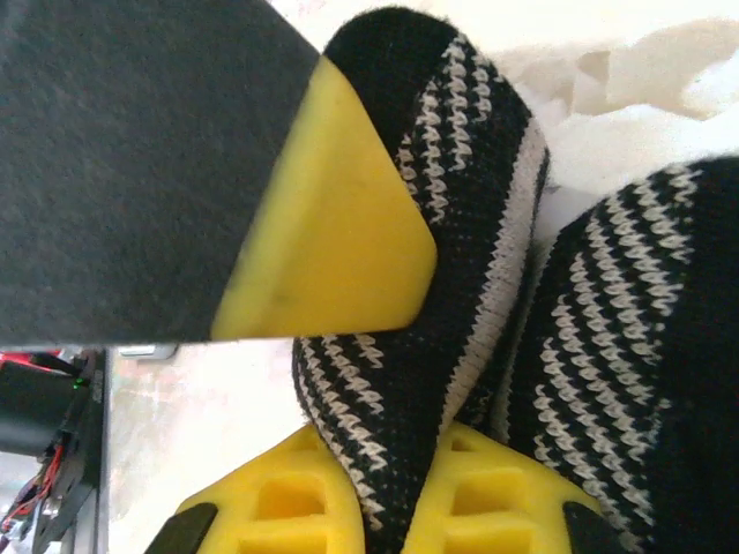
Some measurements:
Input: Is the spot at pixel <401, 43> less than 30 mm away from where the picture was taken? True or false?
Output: False.
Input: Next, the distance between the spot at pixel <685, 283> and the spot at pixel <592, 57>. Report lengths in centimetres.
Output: They're about 7.4 cm apart.
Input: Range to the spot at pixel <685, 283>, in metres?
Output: Roughly 0.076 m from the viewpoint.
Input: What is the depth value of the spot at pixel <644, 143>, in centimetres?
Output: Maybe 9.9 cm.
